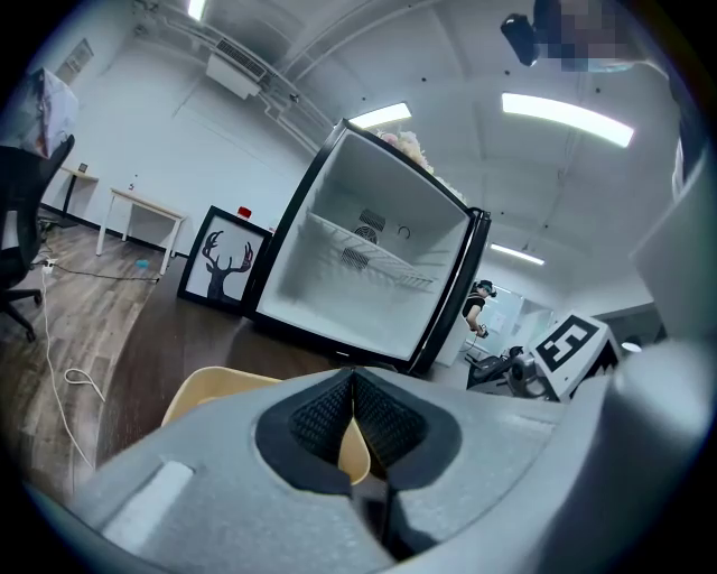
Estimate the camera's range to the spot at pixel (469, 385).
Around 164.6 cm.
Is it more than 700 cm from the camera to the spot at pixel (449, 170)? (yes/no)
No
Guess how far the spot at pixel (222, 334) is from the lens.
Close to 24.8 cm.
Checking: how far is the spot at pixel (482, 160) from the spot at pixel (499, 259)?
roughly 278.6 cm
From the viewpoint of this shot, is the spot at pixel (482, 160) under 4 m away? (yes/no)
Yes
